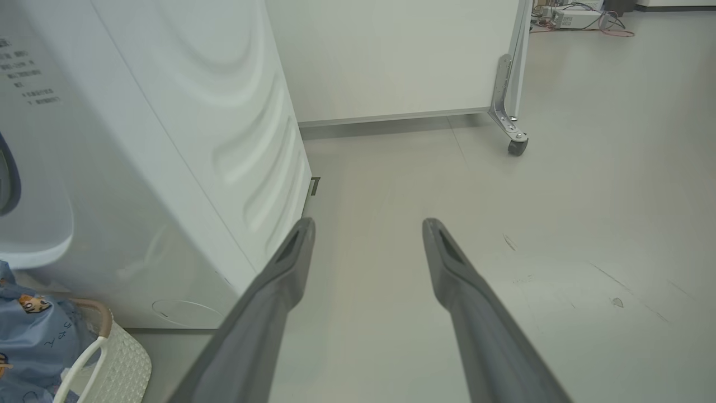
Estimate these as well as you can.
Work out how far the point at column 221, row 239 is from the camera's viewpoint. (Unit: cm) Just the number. 36.0
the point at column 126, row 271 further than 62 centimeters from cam no
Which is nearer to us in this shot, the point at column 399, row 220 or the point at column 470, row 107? point at column 399, row 220
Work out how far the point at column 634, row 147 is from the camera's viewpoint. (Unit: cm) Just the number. 77.0
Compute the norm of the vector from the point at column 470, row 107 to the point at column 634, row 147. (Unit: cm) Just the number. 49.0
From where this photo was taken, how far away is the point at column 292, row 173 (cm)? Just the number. 65.3
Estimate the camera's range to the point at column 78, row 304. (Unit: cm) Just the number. 41.0
